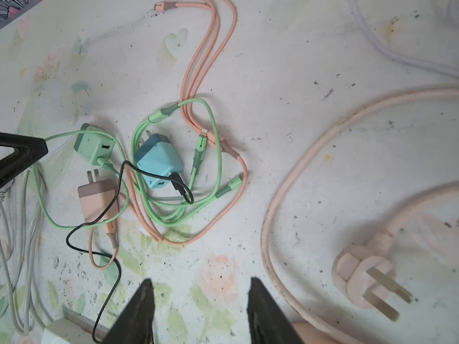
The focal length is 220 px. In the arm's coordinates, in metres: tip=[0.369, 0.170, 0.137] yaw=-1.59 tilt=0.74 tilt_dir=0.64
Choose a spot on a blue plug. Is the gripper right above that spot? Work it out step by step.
Blue plug: pixel (157, 159)
Where the gripper would land: (261, 238)
Gap right in the picture ≈ -0.104 m
Gap up in the picture ≈ 0.069 m
Picture right, in the arm's axes = (cos(yaw), sin(yaw)) = (cos(-1.59), sin(-1.59)) = (-0.019, -1.000)
Picture up, in the arm's axes = (-sin(yaw), cos(yaw)) = (1.000, -0.019)
Move = gap right · picture right + gap up · picture up = -0.104 · (-0.019, -1.000) + 0.069 · (1.000, -0.019) = (0.071, 0.103) m
Target = tip + move = (0.369, 0.170) + (0.071, 0.103) = (0.440, 0.273) m
Distance to move = √(0.071² + 0.103²) = 0.125 m
Lined up (within 0.02 m)? 0.125 ≥ 0.02, so no
